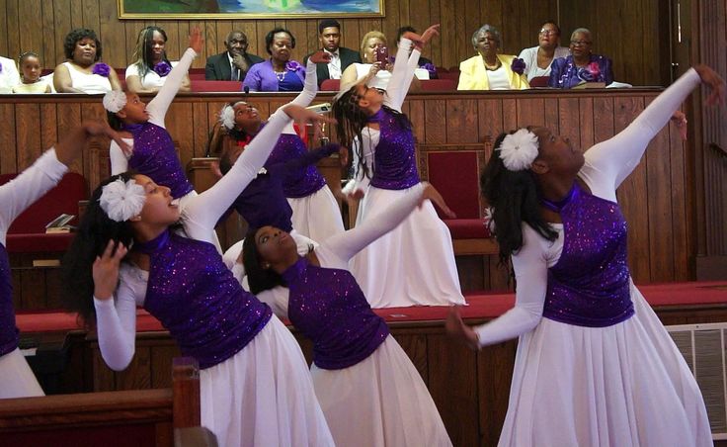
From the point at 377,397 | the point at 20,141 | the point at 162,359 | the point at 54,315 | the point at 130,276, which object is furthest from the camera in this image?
the point at 20,141

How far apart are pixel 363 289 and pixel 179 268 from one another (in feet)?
9.91

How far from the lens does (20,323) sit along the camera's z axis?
5613 millimetres

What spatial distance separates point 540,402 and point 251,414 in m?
0.93

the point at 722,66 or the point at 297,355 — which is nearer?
the point at 297,355

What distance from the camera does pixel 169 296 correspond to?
3084mm

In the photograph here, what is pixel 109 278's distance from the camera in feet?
9.19

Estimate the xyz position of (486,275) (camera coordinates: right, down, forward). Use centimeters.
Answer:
(91, 39, 732)

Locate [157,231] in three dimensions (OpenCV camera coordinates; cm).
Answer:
(-65, 3, 310)

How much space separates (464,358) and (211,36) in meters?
7.18

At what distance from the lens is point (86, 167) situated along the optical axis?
753cm

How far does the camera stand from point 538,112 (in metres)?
7.94

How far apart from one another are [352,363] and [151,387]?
46.8 inches

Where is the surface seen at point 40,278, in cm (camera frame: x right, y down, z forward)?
(-221, 37, 673)

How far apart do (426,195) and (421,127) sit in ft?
15.1

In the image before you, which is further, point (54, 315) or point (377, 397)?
point (54, 315)

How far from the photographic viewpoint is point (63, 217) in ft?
22.8

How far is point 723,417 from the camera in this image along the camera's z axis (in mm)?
4520

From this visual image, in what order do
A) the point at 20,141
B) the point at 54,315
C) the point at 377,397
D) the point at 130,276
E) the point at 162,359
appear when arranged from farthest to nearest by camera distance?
the point at 20,141 → the point at 54,315 → the point at 162,359 → the point at 377,397 → the point at 130,276

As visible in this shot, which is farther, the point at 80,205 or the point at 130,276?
the point at 80,205

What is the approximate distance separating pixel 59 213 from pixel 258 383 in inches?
180

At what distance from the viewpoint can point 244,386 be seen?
10.4ft

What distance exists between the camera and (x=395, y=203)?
3.48 metres
